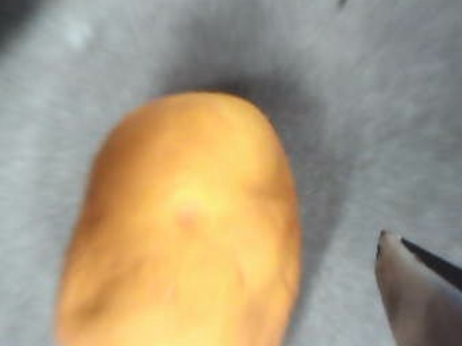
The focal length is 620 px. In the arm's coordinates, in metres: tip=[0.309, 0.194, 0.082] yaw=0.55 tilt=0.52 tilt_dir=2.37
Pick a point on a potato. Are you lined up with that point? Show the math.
Potato: at (183, 254)
Spot straight below the gripper: (170, 243)
Gap right in the image: about 0.003 m
Gap up in the image: about -0.002 m
Image right, in the arm's axes = (cos(yaw), sin(yaw)) = (cos(0.55), sin(0.55)) = (0.853, 0.523)
Image up, in the arm's axes = (-sin(yaw), cos(yaw)) = (-0.523, 0.853)
Move = gap right * image right + gap up * image up = 0.003 * (0.853, 0.523) + (-0.002) * (-0.523, 0.853) = (0.004, 0.000) m
New position = tip + move = (0.309, 0.194) + (0.004, 0.000) = (0.313, 0.194) m
Length of the move = sqrt(0.004^2 + 0.000^2) = 0.004 m
Lined up (within 0.02 m)? 0.004 < 0.02, so yes
